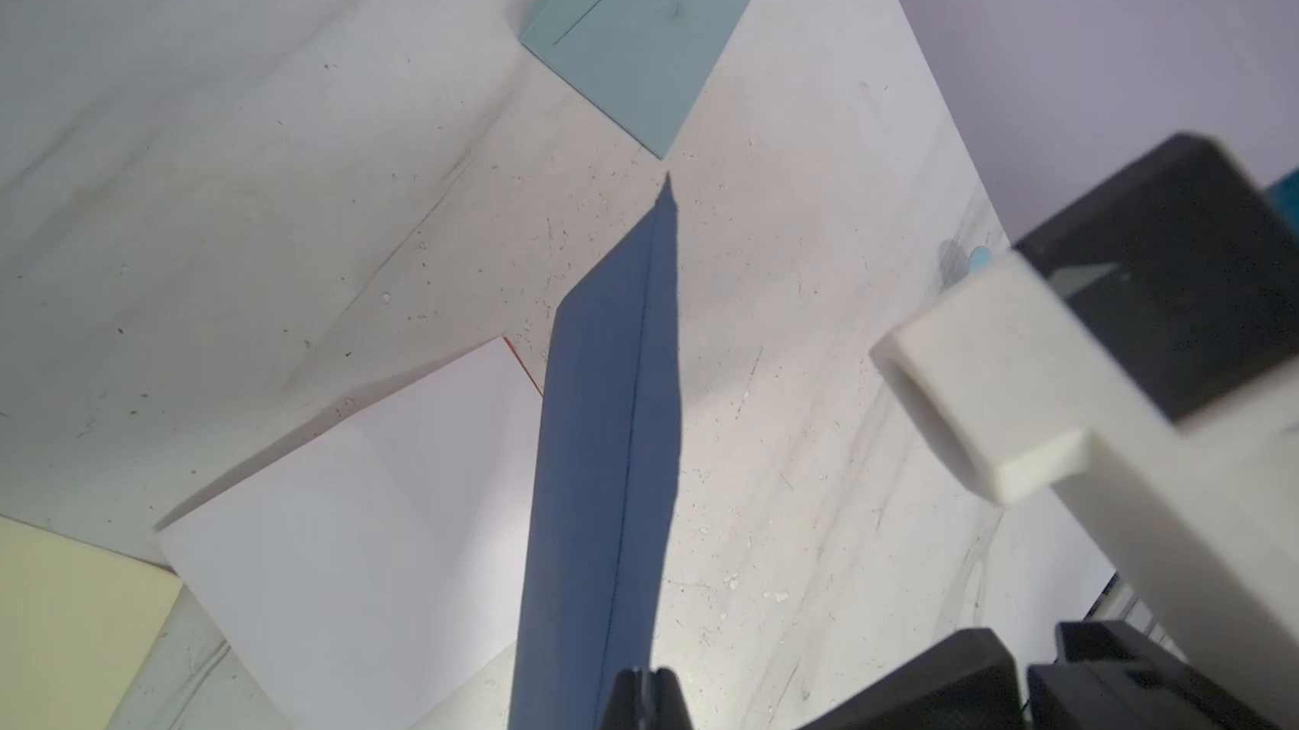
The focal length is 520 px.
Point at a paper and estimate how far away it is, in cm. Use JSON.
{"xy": [352, 565], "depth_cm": 24.0}
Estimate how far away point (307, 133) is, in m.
0.265
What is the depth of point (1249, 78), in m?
0.383
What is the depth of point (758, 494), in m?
0.335
